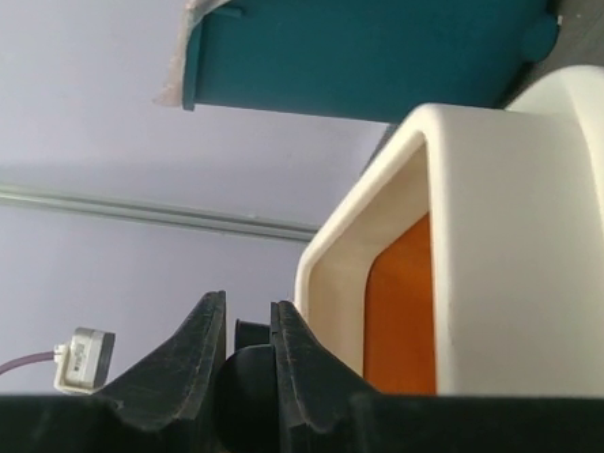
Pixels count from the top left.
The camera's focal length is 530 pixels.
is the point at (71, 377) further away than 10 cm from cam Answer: Yep
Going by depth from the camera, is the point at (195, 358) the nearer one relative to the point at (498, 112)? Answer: Yep
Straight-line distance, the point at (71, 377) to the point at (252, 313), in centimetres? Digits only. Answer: 59.5
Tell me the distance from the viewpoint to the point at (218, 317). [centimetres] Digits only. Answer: 12.3
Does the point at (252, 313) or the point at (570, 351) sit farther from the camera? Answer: point at (252, 313)
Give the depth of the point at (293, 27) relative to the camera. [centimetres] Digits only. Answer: 37.9
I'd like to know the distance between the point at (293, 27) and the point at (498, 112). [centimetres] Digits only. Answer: 20.5
